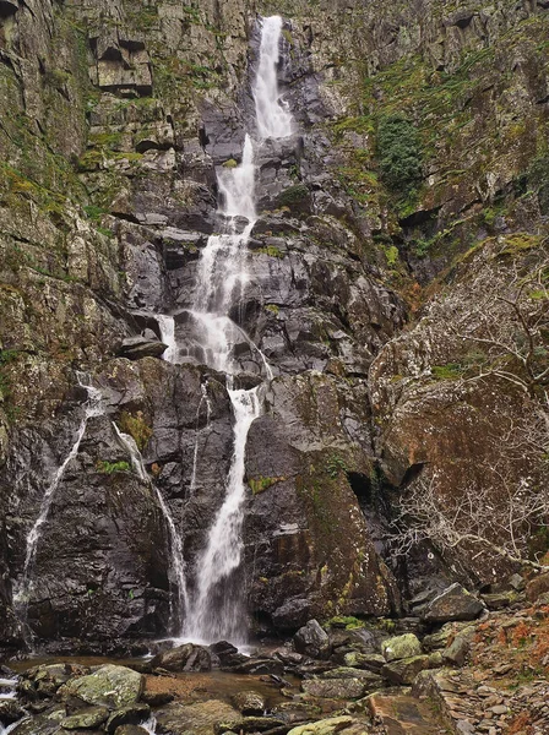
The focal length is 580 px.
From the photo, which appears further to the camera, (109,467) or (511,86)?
(511,86)

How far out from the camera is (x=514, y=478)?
17.8m

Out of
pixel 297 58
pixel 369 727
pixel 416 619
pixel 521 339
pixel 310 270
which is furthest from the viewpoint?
pixel 297 58

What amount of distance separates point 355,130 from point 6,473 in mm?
36888

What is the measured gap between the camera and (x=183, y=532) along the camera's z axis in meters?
18.5

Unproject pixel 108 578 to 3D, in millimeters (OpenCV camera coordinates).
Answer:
(-4633, 5898, 16094)

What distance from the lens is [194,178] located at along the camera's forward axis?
118 ft

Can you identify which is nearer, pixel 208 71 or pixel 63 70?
pixel 63 70

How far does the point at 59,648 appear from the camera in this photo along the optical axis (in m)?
15.0

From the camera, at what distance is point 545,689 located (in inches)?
283

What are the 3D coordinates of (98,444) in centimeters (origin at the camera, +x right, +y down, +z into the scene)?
(-559, 244, 1834)

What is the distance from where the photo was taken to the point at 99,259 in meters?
26.1

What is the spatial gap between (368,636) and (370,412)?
8.73 metres

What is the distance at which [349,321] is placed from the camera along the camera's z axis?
28000 millimetres

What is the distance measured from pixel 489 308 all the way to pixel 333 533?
835 cm

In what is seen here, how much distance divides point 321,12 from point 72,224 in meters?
43.6

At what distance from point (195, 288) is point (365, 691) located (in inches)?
840

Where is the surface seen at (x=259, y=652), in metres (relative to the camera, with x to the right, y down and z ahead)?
(-0.40, 7.46, 15.09)

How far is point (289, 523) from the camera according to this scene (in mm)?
17922

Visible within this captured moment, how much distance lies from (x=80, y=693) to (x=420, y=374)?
1515 cm

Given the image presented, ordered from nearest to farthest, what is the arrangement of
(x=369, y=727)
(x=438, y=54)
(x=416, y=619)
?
(x=369, y=727) → (x=416, y=619) → (x=438, y=54)

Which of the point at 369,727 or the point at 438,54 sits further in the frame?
the point at 438,54

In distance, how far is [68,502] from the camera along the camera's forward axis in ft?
56.0
